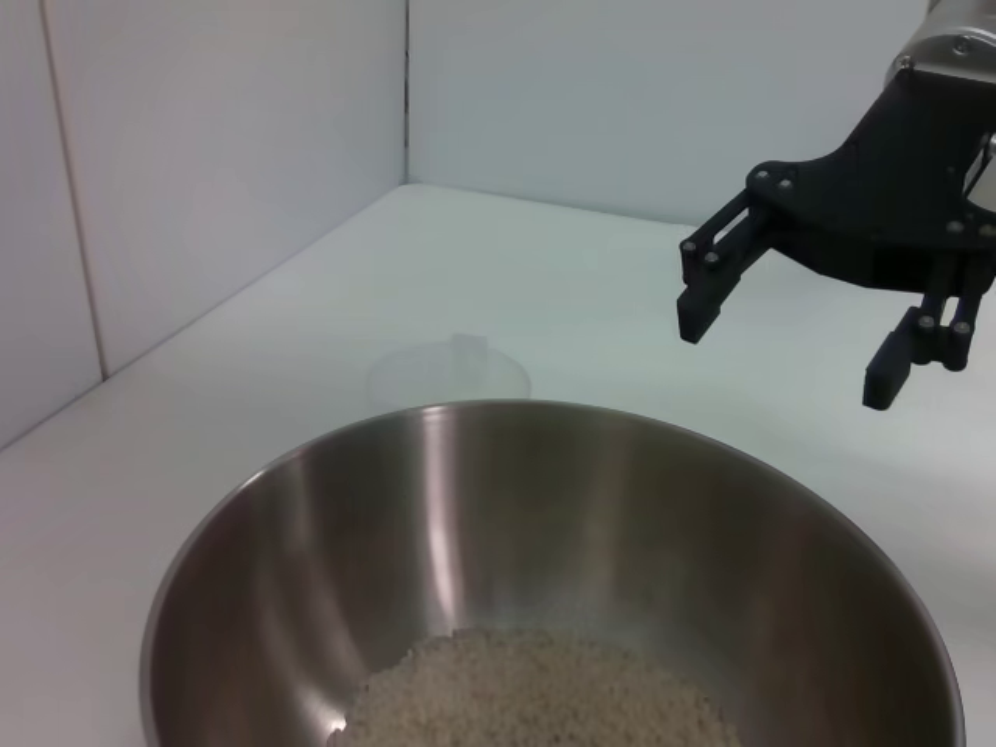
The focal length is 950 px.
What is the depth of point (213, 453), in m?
0.484
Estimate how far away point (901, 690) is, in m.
0.282
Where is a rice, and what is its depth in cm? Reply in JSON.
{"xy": [545, 691], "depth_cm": 35.5}
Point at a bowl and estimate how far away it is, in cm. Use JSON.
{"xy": [514, 531], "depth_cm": 38.1}
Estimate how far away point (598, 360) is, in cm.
58.8
